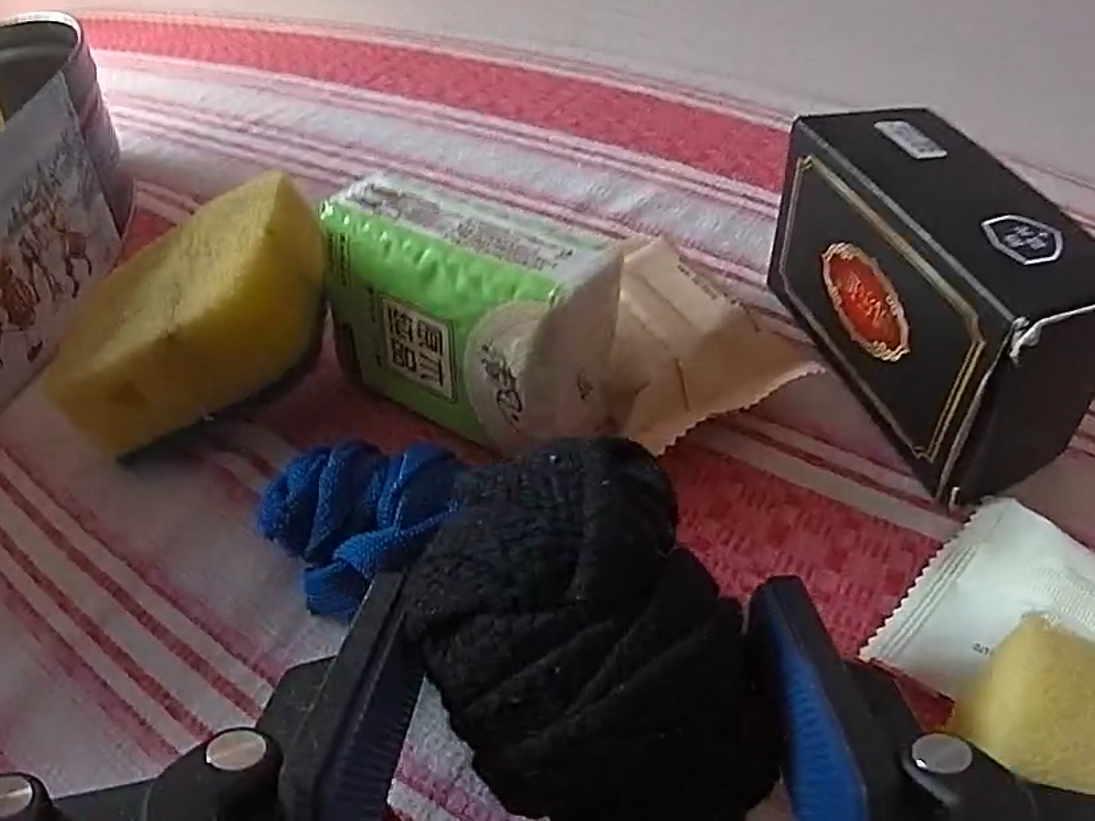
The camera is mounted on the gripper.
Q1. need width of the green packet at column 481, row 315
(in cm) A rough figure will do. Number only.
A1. 7

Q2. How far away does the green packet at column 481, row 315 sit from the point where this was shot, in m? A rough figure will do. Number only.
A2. 0.17

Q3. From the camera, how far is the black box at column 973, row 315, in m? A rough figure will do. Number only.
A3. 0.15

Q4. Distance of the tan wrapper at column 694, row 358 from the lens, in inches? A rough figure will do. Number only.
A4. 8

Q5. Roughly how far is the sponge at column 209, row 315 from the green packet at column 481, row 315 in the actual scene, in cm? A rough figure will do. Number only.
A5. 6

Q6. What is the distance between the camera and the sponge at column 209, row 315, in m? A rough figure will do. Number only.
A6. 0.17

